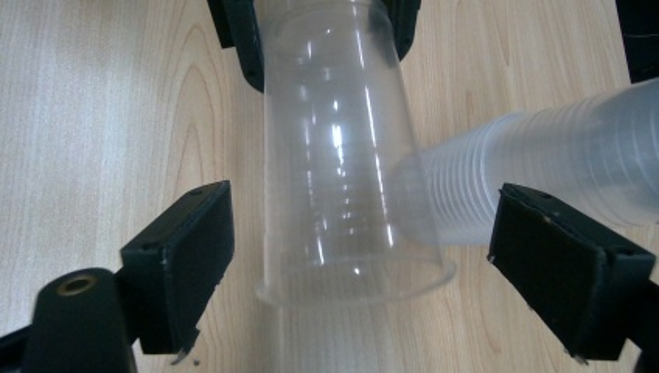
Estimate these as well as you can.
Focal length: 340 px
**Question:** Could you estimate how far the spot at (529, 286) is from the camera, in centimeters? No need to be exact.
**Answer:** ~8cm.

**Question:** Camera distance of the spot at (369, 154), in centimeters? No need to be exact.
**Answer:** ~11cm.

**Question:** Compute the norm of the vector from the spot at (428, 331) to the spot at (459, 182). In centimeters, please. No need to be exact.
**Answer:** ~12cm.

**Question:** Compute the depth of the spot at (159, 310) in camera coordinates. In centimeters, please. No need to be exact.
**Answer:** ~7cm.

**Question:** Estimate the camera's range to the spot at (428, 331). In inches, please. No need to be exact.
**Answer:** ~10in.

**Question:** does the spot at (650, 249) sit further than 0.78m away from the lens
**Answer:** No.

